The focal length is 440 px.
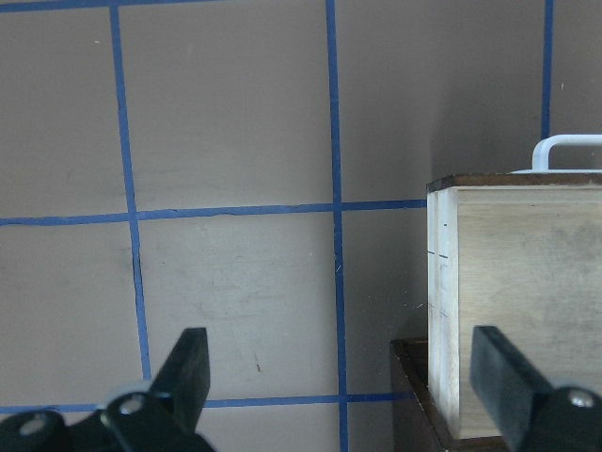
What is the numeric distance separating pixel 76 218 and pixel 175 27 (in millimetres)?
246

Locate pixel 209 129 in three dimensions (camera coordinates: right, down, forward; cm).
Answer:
(-11.3, -10.9, 50.2)

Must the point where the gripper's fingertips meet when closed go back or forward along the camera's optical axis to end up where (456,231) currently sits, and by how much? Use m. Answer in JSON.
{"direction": "forward", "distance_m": 0.191}

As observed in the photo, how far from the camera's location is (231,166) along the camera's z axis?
1.663ft

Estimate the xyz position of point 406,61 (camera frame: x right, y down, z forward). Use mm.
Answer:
(110, -183, 493)

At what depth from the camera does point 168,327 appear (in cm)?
53.0

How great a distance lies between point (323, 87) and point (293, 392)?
36.5 cm

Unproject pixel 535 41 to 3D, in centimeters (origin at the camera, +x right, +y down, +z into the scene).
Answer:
(25.4, -20.5, 49.1)

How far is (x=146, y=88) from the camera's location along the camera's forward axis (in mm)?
496

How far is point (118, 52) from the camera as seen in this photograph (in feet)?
1.610

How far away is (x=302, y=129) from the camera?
0.502 m

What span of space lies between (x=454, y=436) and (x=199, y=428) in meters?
0.331

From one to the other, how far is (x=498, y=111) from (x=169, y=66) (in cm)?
37.5

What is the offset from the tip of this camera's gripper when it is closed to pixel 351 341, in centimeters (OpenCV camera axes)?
(4.0, 10.2, 37.4)

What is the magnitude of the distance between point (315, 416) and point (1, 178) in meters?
0.468

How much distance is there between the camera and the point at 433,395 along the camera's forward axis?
1.316 feet

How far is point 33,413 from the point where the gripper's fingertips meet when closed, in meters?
0.096

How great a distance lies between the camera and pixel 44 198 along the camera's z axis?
0.511 metres

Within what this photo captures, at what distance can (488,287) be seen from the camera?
40.5 centimetres

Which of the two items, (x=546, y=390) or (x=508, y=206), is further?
(x=508, y=206)

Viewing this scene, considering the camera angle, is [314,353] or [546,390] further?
[314,353]

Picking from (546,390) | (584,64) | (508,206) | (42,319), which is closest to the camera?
(546,390)

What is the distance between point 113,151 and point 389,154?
0.317 m

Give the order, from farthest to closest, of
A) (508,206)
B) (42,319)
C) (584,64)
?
(42,319) → (584,64) → (508,206)

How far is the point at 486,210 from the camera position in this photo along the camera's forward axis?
15.95 inches

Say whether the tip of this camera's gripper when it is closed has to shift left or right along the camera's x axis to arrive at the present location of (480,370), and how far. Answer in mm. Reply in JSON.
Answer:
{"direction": "right", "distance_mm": 42}
